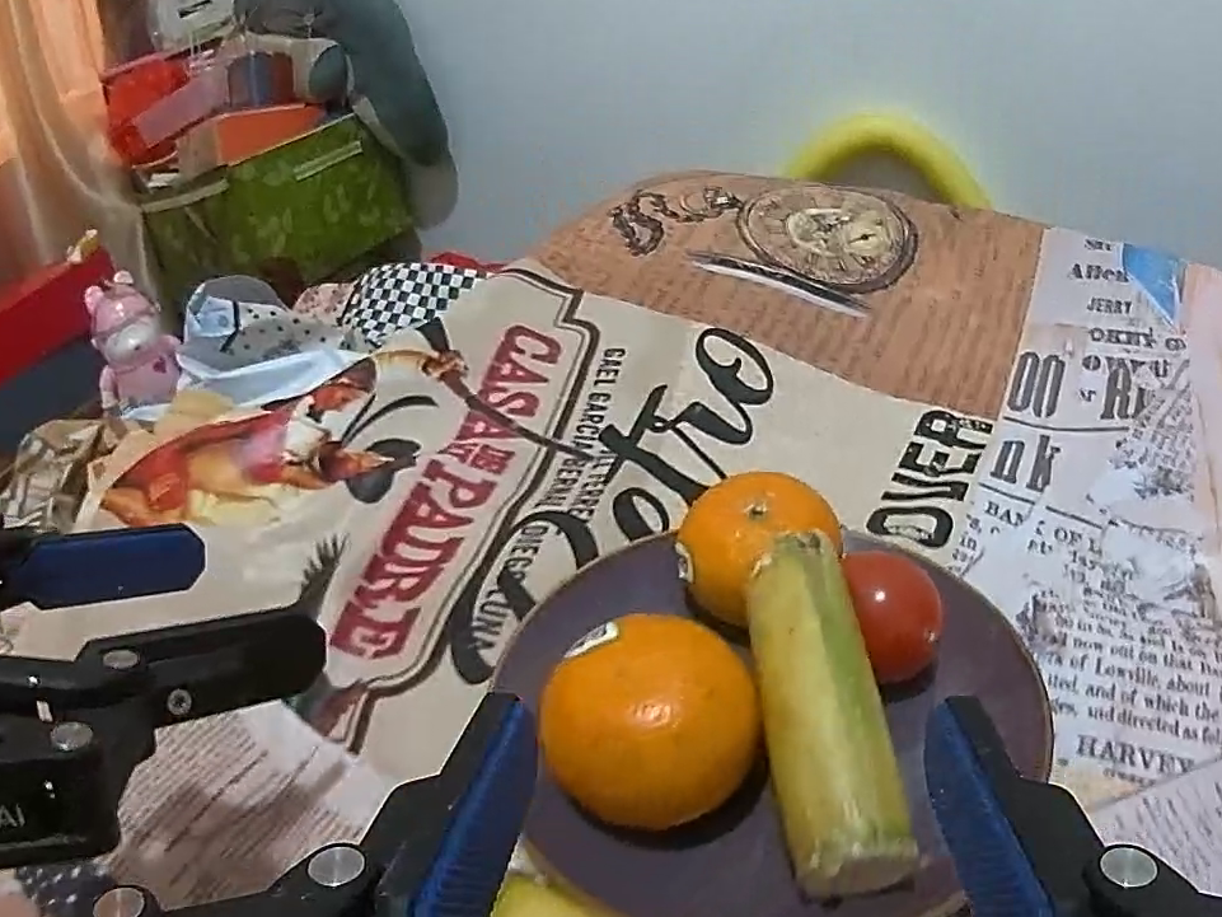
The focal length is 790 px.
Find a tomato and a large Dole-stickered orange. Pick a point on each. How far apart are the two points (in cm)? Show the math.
Tomato: at (900, 611), depth ~ 26.1 cm
Large Dole-stickered orange: at (646, 720), depth ~ 21.2 cm
Offset in the image plane ~ 8.5 cm
Depth offset = 26.1 - 21.2 = 4.9 cm
Total distance = sqrt(offset in the image plane**2 + depth offset**2) = sqrt(8.5**2 + 4.9**2) = 9.8 cm
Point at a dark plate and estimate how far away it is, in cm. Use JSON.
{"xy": [717, 887], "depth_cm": 21.6}
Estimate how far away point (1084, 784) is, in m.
0.245
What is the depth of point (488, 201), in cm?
149.4
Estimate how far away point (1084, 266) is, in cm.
50.1
